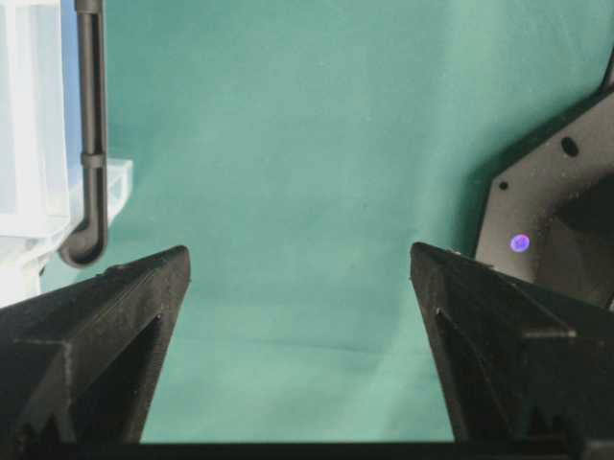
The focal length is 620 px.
[INFO] viewer distance to pixel (267, 249) (cm): 38.3
[INFO] viewer distance to pixel (190, 162) (cm): 36.0
[INFO] viewer distance to pixel (42, 402) (cm): 8.5
[INFO] viewer distance to pixel (413, 383) (cm): 42.3
